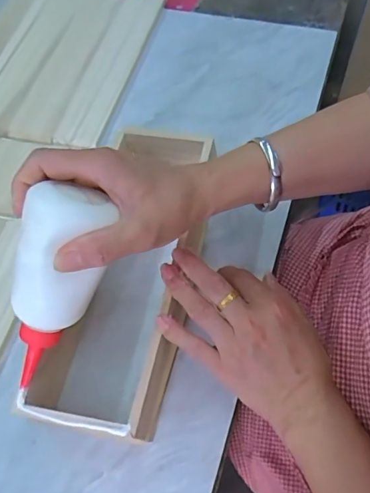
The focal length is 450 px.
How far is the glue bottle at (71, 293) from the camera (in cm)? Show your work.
Opposite edges: (75, 184), (25, 390)
Physical size ≈ 14.9 cm
Apparent size = √((75 - 25)² + (390 - 184)²) = 212 px
Depth = focal length × physical size / apparent size = 450 × 14.9 / 212 = 31.6 cm
